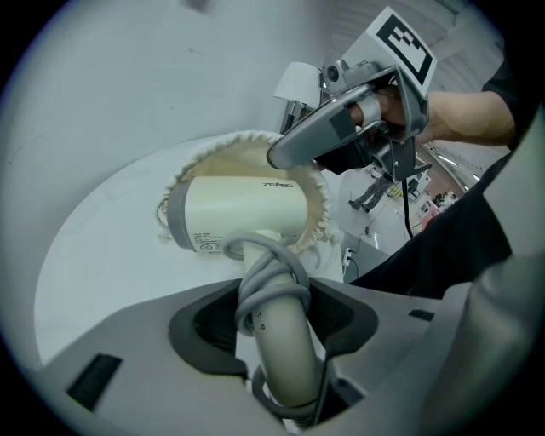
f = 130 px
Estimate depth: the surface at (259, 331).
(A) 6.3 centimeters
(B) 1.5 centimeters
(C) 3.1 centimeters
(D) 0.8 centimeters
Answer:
A
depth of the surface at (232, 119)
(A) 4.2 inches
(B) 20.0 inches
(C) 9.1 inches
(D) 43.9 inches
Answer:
B
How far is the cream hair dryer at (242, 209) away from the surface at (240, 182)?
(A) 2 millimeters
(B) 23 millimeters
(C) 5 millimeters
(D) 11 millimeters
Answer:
B
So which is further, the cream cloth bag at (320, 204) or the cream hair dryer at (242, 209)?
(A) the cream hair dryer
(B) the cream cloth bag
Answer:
B
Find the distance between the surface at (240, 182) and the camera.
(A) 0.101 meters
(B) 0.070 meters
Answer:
A
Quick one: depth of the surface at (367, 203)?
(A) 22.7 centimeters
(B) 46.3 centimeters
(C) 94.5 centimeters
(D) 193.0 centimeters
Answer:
D
